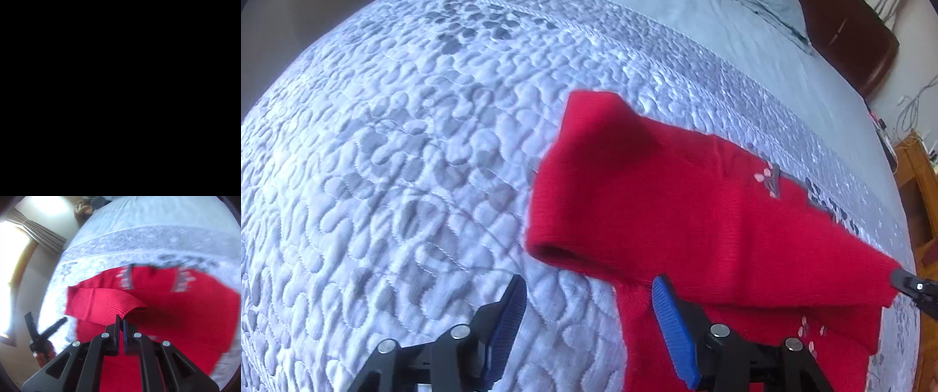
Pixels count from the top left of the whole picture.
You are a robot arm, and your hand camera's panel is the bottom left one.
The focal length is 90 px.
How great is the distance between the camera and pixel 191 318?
0.516ft

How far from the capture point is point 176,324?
6.77 inches

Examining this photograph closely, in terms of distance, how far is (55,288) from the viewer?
49.1 cm

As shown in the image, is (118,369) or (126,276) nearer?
(118,369)

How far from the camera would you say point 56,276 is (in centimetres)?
55.2

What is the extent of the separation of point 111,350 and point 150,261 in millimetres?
259

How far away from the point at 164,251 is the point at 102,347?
0.292 metres

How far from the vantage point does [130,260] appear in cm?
29.1

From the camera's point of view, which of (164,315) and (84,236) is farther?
(84,236)

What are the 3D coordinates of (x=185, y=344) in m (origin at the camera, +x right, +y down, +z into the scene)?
(0.143, 0.109, 0.148)

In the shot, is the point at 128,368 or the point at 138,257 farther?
the point at 138,257

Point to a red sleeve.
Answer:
[102, 303]

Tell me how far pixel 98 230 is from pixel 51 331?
59.6cm

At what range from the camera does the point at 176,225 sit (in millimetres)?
233

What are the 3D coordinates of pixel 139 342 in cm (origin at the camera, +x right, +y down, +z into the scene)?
(1.6, 4.0, 7.1)

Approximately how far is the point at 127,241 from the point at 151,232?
102 millimetres

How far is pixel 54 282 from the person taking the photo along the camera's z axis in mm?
534

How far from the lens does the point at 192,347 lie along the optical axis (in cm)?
13.5
